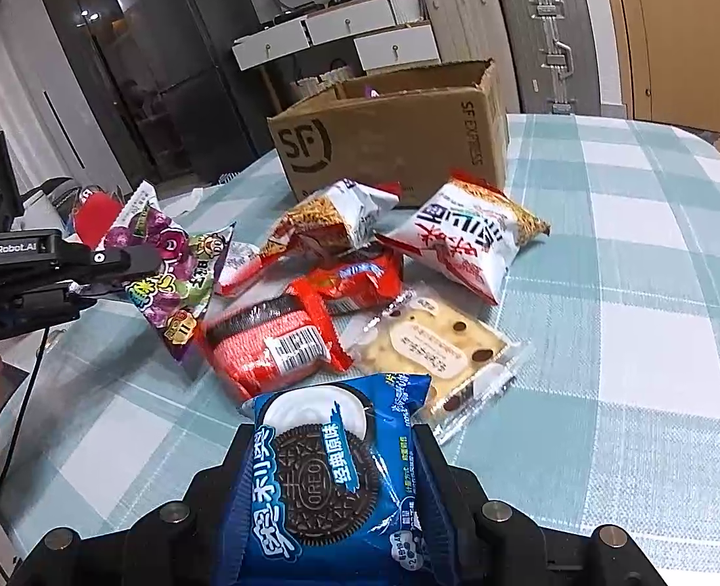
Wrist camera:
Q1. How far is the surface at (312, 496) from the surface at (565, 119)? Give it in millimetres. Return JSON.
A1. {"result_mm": 553}

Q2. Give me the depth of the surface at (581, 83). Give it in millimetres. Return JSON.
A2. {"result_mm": 1260}

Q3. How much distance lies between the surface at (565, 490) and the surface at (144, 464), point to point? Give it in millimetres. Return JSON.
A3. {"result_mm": 216}

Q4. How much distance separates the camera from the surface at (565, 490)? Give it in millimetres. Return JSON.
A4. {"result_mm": 131}

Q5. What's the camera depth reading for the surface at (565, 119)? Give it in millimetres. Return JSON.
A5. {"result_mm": 459}

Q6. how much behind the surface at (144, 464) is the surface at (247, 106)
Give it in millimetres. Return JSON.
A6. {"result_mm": 1698}

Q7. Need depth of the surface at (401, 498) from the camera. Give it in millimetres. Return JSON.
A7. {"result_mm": 87}

